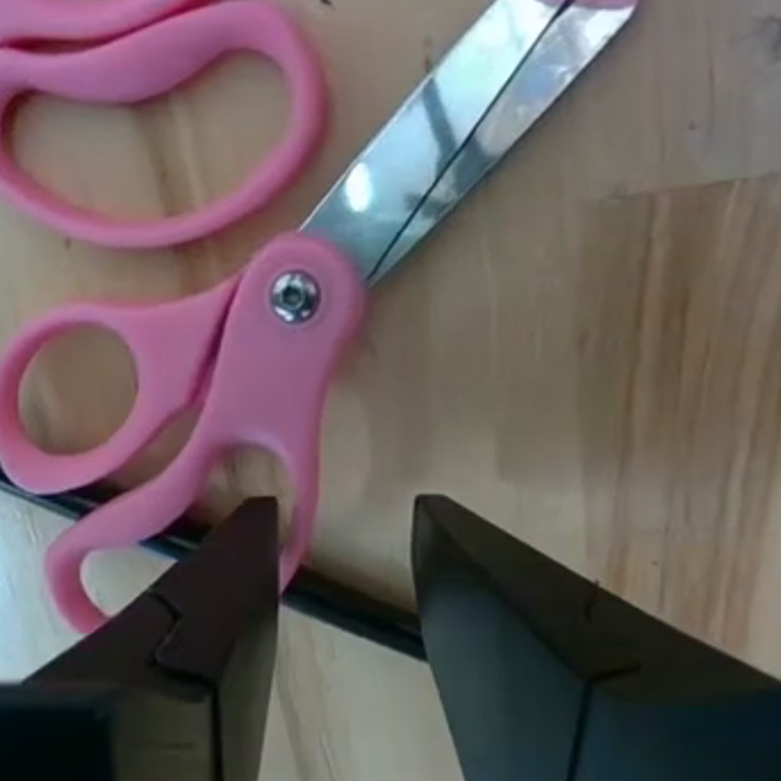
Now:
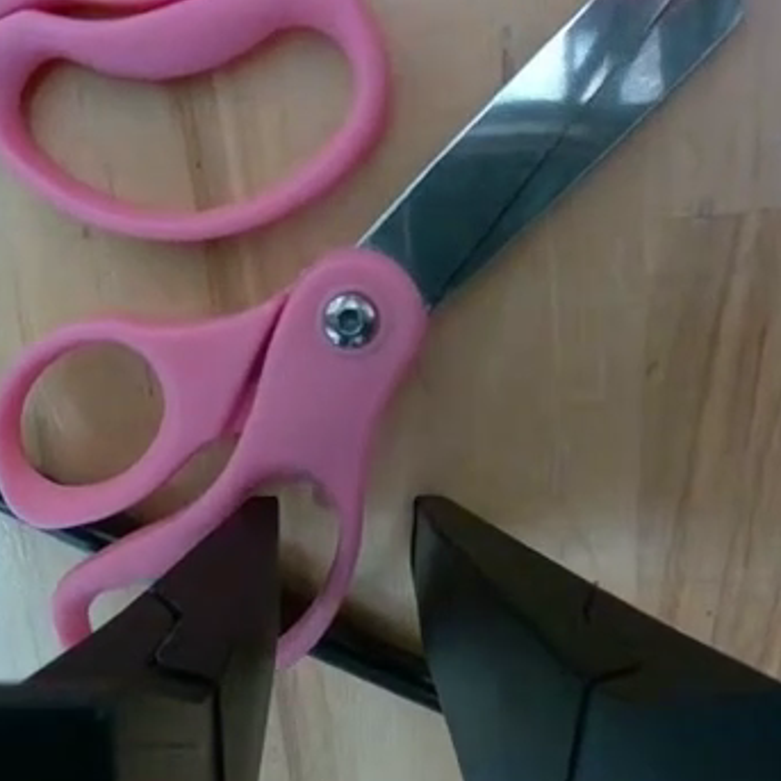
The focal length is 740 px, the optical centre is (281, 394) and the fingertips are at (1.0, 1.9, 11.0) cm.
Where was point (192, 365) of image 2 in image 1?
[160, 341]
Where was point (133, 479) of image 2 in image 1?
[114, 444]
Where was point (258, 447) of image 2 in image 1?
[219, 416]
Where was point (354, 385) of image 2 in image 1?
[301, 355]
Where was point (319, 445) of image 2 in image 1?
[274, 412]
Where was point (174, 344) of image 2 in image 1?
[143, 323]
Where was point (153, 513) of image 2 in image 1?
[133, 479]
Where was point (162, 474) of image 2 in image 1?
[140, 440]
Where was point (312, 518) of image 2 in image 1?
[274, 480]
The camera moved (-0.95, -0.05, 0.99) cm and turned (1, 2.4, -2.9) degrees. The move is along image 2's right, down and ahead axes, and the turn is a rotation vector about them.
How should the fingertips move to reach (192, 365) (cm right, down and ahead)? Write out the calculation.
In image 1: (160, 341)
Lens distortion: small
Corrected for the turn = (160, 341) rotated by (-1, -2.4, 2.9) degrees = (131, 347)
Parallax in x = 131 - 192 = -61 px
Pixels from centre = 131 - 281 = -150 px
Depth = (focal length · move right - pixels from centre · move ahead) / parallax = (740 · (-0.95) - (-150) · 0.99) / (-61) = (-703 - (-148.5)) / (-61) = -554.5 / (-61) = 9.1 cm
Right of the camera = (x - centre x) · depth / focal length = (192 - 281) · 9.1 / 740 = -1.1 cm
Down from the camera = (y - centre y) · depth / focal length = (365 - 394) · 9.1 / 740 = -0.4 cm
Offset = (right, down, depth) - fingertips = (-1.1, -0.4, 9.1) - (1.0, 1.9, 11.0) = (-2.1, -2.3, -1.9) cm
Is that point where the fingertips would close? no
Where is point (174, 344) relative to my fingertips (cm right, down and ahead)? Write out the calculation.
In image 1: (143, 323)
Lens distortion: small
Corrected for the turn = (143, 323) rotated by (-1, -2.4, 2.9) degrees = (114, 328)
Parallax in x = 114 - 174 = -60 px
Pixels from centre = 114 - 281 = -167 px
Depth = (focal length · move right - pixels from centre · move ahead) / parallax = (740 · (-0.95) - (-167) · 0.99) / (-60) = (-703 - (-165.33)) / (-60) = -537.67 / (-60) = 9.0 cm
Right of the camera = (x - centre x) · depth / focal length = (174 - 281) · 9.0 / 740 = -1.3 cm
Down from the camera = (y - centre y) · depth / focal length = (344 - 394) · 9.0 / 740 = -0.6 cm
Offset = (right, down, depth) - fingertips = (-1.3, -0.6, 9.0) - (1.0, 1.9, 11.0) = (-2.3, -2.5, -2.0) cm
Is that point where the fingertips would close? no
